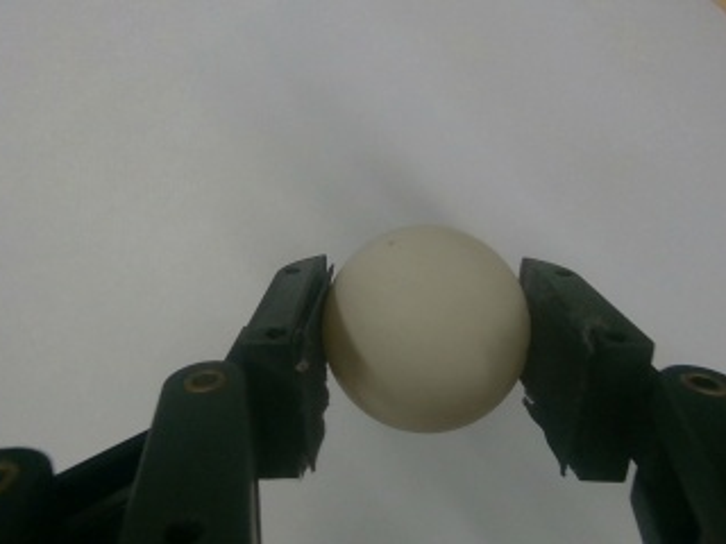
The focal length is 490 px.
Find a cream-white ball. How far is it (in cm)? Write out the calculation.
Location: (427, 329)
Edge pixels: (427, 225), (427, 431)
Span in the image = 431 - 225 = 206 px
Real span ≈ 3.8 cm
Depth = focal length · real span / span in the image = 490 · 3.8 / 206 = 9.0 cm
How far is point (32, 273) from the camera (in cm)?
21.2
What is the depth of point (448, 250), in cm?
9.1
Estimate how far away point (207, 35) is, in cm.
25.5
